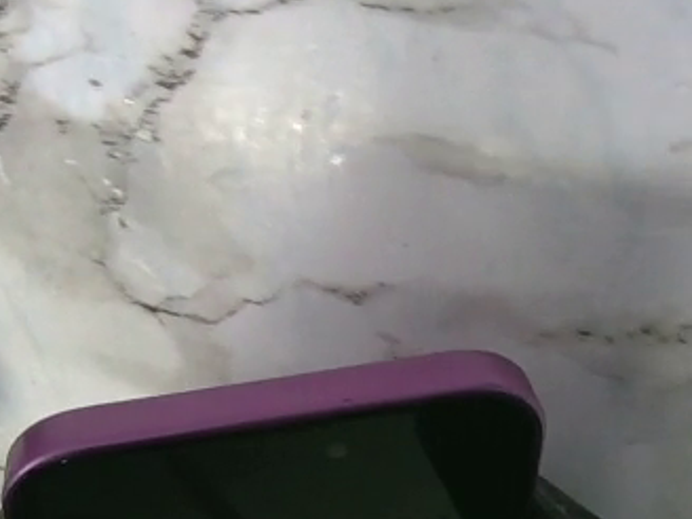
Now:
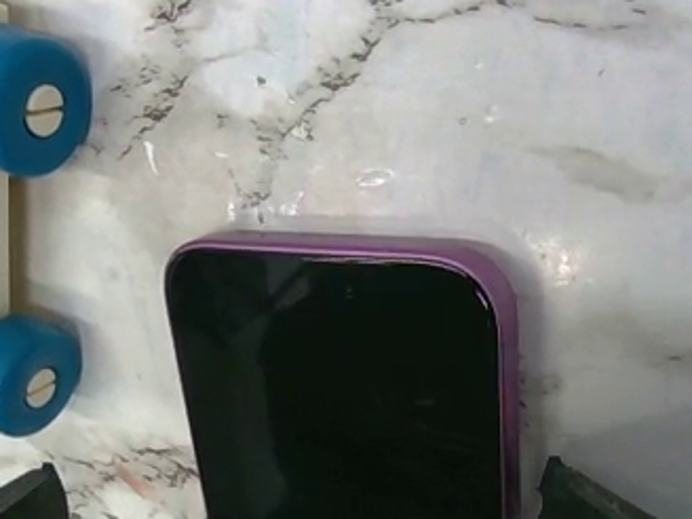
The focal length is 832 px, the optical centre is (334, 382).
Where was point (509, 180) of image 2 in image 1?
[360, 171]
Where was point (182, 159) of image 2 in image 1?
[32, 167]
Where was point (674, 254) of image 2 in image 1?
[532, 236]
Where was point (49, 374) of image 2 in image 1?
out of view
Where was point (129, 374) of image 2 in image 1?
[24, 380]
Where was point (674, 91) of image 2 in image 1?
[511, 73]
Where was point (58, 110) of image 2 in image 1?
out of view
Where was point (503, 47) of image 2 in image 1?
[333, 36]
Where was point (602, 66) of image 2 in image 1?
[436, 51]
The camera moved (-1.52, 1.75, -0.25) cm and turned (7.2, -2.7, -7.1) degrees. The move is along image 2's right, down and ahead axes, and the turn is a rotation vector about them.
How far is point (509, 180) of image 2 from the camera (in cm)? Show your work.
Match in image 1: (360, 171)
Lens distortion: small
Without the rotation = (360, 171) rotated by (-7.2, 2.7, 7.1) degrees = (417, 286)
Shift in y = 286 - 180 = 106 px
Pixels from centre = 286 - 382 = -96 px
Depth = (focal length * move down - pixels from centre * move ahead) / shift = (832 * 1.75 - (-96) * (-0.25)) / 106 = (1456 - 24) / 106 = 1432 / 106 = 13.5 cm
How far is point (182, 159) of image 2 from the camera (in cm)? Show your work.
Match in image 1: (32, 167)
Lens distortion: small
Without the rotation = (32, 167) rotated by (-7.2, 2.7, 7.1) degrees = (104, 246)
Shift in y = 246 - 159 = 87 px
Pixels from centre = 246 - 382 = -136 px
Depth = (focal length * move down - pixels from centre * move ahead) / shift = (832 * 1.75 - (-136) * (-0.25)) / 87 = (1456 - 34) / 87 = 1422 / 87 = 16.3 cm
